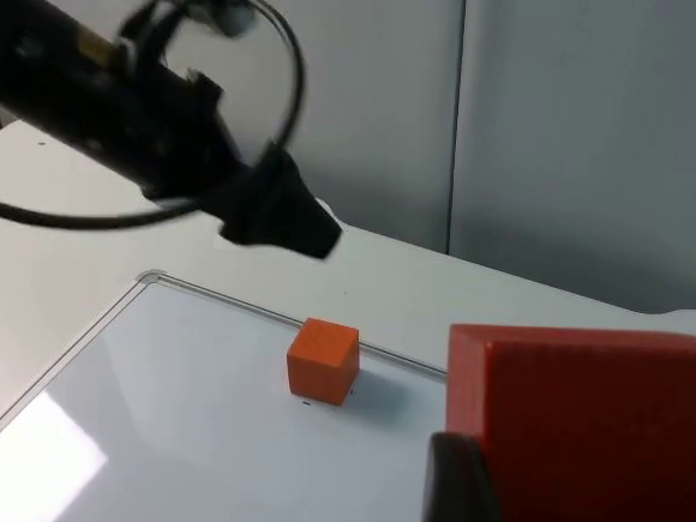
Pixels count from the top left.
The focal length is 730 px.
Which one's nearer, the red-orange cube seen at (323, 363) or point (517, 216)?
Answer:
red-orange cube seen at (323, 363)
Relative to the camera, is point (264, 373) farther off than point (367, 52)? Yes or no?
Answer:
No
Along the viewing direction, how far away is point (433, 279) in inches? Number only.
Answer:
29.9
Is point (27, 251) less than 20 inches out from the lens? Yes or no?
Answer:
No
